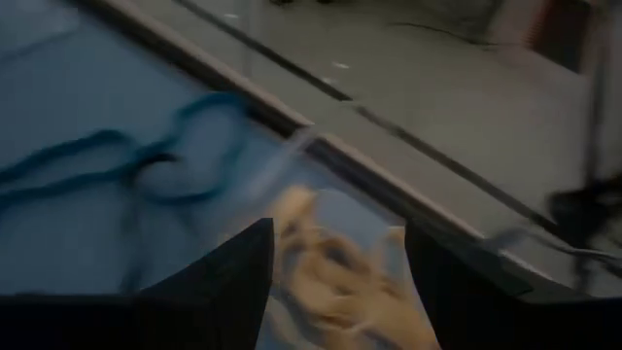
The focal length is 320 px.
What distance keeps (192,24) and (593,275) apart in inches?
91.91

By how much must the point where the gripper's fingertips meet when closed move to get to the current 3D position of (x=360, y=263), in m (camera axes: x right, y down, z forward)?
(0.028, 0.054, 0.154)

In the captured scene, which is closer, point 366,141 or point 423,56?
point 366,141

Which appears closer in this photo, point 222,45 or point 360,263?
point 360,263

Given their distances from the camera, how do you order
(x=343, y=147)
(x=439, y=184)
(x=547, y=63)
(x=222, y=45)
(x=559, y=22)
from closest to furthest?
(x=343, y=147) < (x=439, y=184) < (x=222, y=45) < (x=547, y=63) < (x=559, y=22)

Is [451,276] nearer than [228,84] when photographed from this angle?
Yes

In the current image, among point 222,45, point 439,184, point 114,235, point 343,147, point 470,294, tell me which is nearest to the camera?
point 470,294

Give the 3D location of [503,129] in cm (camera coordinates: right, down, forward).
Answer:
(108.4, -26.6, 179.7)

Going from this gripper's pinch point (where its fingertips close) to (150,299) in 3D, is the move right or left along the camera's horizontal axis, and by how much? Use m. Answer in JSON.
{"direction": "left", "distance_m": 0.031}

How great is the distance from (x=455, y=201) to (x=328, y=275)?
4.469ft

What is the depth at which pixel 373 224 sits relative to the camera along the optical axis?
1.000 feet

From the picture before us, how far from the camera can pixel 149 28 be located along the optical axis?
1.208 feet

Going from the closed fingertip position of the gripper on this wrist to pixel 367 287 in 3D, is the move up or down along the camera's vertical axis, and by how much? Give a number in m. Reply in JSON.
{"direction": "down", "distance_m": 0.071}

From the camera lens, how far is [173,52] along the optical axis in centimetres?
36.1

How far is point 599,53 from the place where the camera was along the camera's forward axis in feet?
8.395

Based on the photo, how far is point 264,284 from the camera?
91 mm

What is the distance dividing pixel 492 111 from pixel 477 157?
43.2 centimetres

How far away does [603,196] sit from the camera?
145.6cm

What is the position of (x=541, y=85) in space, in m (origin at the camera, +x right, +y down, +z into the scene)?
(1.551, -0.622, 2.135)

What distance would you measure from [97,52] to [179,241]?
0.252 metres

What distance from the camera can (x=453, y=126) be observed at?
172.5 centimetres

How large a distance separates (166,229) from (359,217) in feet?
0.564

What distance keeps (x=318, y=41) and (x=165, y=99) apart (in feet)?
5.639

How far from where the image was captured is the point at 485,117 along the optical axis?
1823 mm

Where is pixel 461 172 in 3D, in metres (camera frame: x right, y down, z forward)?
(0.725, -0.019, 1.556)

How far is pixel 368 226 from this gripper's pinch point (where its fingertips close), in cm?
20.0

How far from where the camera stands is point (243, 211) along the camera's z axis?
286 mm
